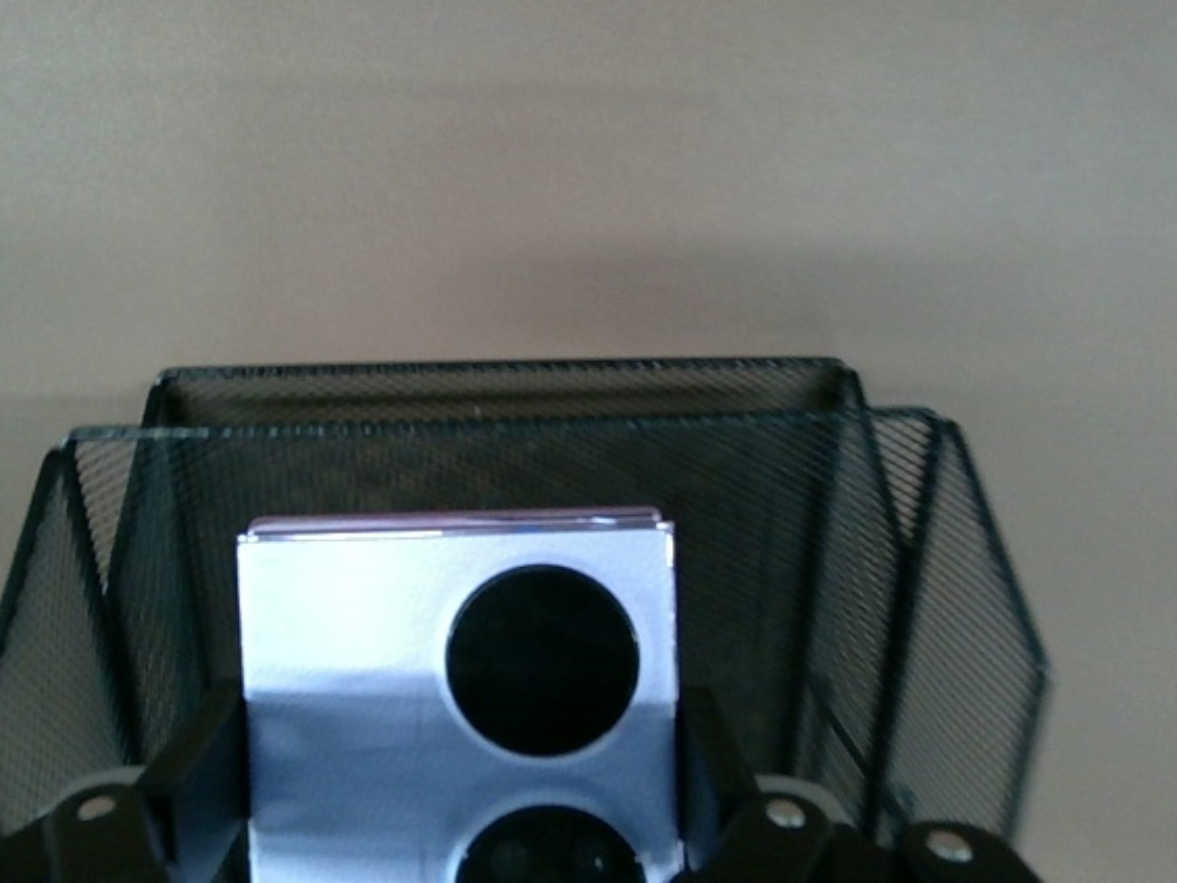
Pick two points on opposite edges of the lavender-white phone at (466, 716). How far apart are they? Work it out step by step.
Actual size ≈ 7.5 cm
Edges: (249, 723), (678, 710)
Apparent size = √((678 − 249)² + (723 − 710)²) = 429 px
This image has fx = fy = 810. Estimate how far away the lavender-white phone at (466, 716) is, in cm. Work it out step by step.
Depth = focal length × actual size / apparent size = 810 × 7.5 / 429 = 14.2 cm
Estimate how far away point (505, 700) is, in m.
0.140
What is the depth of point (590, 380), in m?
0.285
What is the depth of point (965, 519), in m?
0.216
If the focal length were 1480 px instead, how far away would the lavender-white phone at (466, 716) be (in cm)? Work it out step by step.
Depth = focal length × actual size / apparent size = 1480 × 7.5 / 429 = 25.9 cm
